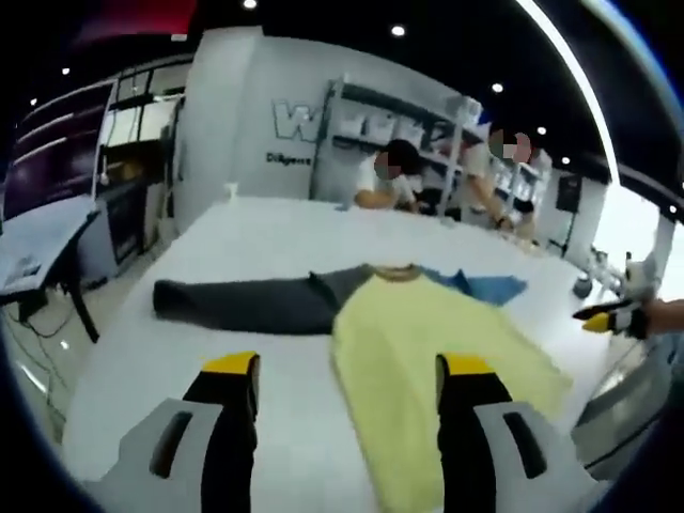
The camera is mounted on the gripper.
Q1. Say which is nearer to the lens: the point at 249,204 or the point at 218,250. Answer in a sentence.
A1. The point at 218,250 is the nearer one.

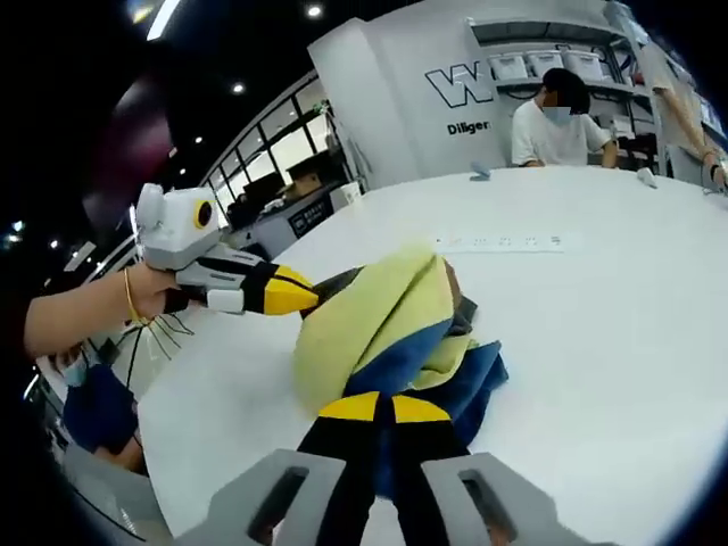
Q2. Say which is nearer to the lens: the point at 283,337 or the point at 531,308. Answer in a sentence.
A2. The point at 531,308 is the nearer one.

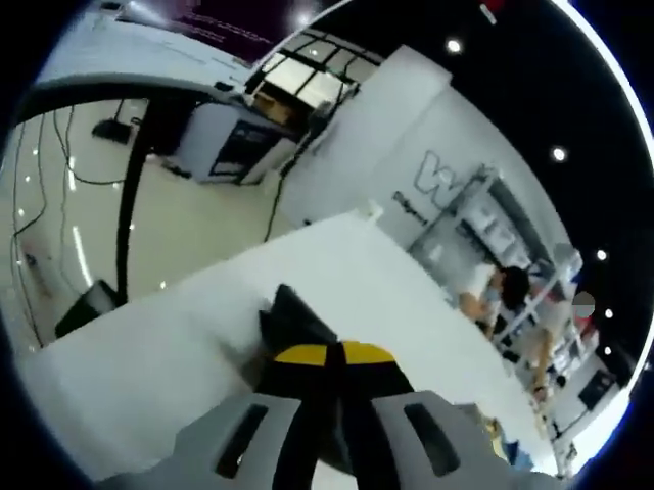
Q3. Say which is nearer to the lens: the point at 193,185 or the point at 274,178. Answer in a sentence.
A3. The point at 193,185 is the nearer one.

